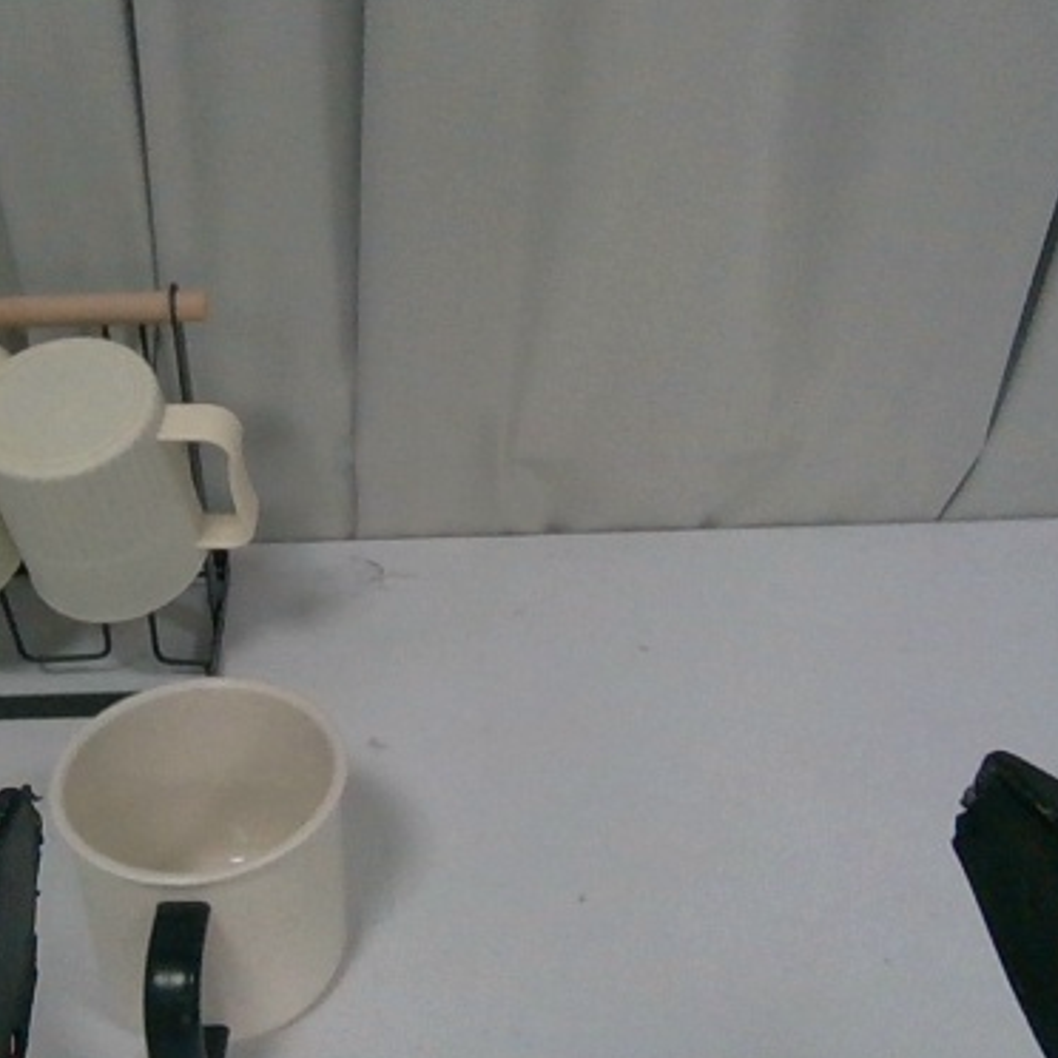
what depth is the cup seen at (x=200, y=794) at
A: 424 millimetres B: 852 millimetres
A: 424 millimetres
Before I do anything, I need to know how wide the cup seen at (x=200, y=794) is.
A: 79 millimetres B: 168 millimetres
A: 79 millimetres
Before I go further, how long is the cup seen at (x=200, y=794)?
A: 31 millimetres B: 120 millimetres C: 15 millimetres D: 61 millimetres
B: 120 millimetres
